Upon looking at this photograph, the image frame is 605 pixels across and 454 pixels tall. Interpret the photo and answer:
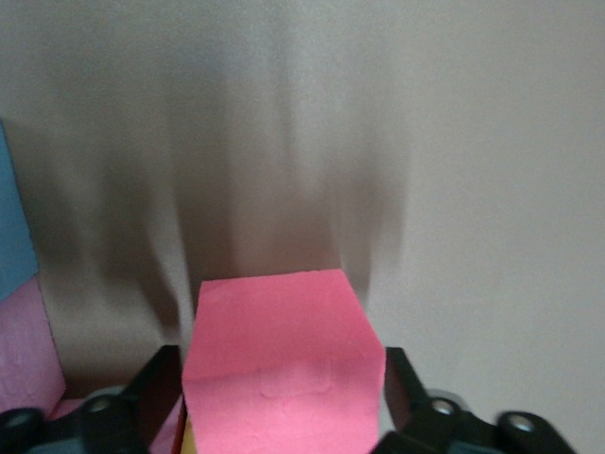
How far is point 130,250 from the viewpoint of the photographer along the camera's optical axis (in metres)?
0.146

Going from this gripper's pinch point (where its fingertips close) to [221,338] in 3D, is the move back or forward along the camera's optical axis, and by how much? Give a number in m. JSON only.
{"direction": "back", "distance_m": 0.045}

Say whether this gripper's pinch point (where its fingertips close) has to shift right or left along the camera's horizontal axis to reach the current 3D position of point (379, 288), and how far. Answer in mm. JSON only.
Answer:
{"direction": "right", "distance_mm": 44}

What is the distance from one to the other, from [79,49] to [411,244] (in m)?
0.145

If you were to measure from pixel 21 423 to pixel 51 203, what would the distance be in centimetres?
7.5

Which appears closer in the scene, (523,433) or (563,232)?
(523,433)

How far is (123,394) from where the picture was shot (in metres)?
0.116

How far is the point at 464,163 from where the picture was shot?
0.153 m

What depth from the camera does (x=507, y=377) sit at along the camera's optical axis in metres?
0.201

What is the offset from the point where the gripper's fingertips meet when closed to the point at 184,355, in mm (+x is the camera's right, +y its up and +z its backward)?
(-45, 6, -2)

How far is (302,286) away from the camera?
0.149 meters

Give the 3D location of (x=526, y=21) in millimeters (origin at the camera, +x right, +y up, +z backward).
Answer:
(83, 79, -137)

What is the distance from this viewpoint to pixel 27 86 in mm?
122

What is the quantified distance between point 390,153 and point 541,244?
0.297ft

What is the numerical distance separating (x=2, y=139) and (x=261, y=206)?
0.092 meters

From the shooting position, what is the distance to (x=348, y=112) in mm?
139

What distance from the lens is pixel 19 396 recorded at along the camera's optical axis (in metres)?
0.134

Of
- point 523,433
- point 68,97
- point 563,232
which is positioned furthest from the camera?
point 563,232

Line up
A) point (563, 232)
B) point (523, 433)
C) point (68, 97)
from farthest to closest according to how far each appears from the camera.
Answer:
point (563, 232)
point (68, 97)
point (523, 433)

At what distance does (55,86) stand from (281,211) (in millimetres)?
89

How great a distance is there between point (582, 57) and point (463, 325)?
5.00 inches

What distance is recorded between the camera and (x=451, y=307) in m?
0.179

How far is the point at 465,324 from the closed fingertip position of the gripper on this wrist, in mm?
94

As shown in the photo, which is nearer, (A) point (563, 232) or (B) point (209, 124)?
(B) point (209, 124)

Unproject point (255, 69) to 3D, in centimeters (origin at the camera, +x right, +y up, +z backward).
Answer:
(-1.8, 5.7, -13.0)

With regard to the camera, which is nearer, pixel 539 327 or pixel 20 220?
pixel 20 220

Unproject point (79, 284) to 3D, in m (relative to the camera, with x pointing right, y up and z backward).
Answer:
(-0.092, -0.022, -0.148)
